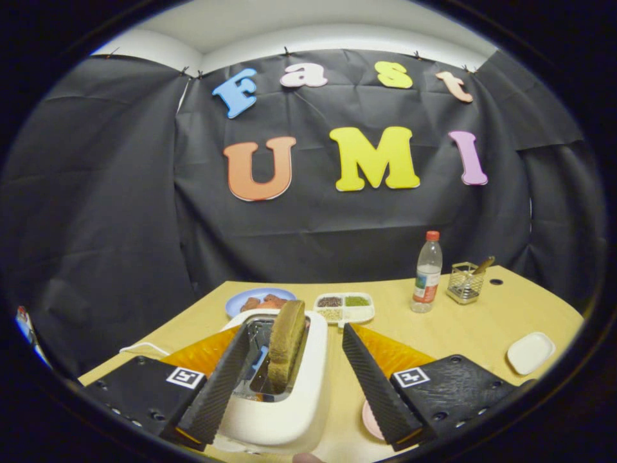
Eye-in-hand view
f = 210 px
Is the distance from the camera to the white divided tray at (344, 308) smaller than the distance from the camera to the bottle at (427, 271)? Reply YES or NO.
NO
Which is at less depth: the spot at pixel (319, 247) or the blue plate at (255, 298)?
blue plate at (255, 298)
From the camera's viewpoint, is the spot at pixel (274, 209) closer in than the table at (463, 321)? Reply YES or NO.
NO
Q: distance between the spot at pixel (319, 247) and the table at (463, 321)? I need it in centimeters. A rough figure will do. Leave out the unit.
61
